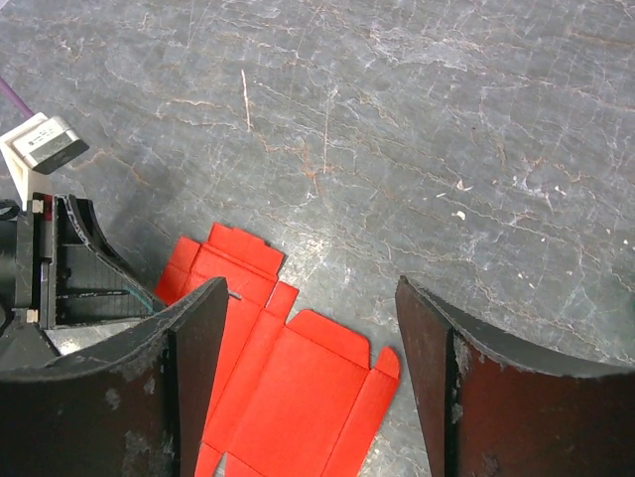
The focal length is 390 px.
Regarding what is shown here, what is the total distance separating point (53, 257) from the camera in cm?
28.0

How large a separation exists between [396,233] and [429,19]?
200 millimetres

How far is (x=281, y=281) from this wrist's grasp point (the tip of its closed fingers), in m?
0.194

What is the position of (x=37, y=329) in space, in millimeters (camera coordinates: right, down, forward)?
(-284, 92, 391)

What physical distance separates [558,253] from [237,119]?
11.96 inches

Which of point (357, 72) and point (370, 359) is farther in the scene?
point (357, 72)

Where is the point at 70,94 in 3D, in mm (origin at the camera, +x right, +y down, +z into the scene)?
(-280, -165, 439)

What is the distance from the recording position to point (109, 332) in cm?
37.3

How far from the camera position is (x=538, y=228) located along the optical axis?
299 mm

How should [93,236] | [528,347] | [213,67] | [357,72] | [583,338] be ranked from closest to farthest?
[528,347], [583,338], [93,236], [357,72], [213,67]

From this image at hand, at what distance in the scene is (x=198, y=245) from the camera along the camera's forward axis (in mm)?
361

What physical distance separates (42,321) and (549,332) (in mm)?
372

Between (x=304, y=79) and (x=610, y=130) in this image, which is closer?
(x=610, y=130)

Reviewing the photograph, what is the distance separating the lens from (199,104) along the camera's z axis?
15.50 inches

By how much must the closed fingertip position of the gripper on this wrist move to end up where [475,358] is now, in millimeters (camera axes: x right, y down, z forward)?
(35, 6, -71)

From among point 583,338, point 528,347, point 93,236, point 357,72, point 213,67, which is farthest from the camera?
point 213,67

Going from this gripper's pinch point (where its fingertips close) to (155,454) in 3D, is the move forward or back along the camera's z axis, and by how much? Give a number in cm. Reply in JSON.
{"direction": "back", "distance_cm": 6.6}

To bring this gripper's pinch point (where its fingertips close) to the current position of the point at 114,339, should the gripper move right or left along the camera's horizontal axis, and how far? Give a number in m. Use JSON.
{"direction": "left", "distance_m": 0.045}

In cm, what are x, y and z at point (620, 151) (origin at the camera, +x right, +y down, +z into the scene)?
(23.4, -6.7, 29.5)

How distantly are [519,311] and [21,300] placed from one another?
0.366 metres

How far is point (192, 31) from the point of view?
0.413 m

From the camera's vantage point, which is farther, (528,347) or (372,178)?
(372,178)

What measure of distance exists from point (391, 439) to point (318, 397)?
0.210ft

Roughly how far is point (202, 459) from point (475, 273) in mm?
275

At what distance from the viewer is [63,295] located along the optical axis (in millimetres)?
288

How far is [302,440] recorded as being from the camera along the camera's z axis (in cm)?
31.1

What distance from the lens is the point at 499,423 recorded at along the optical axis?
0.068 m
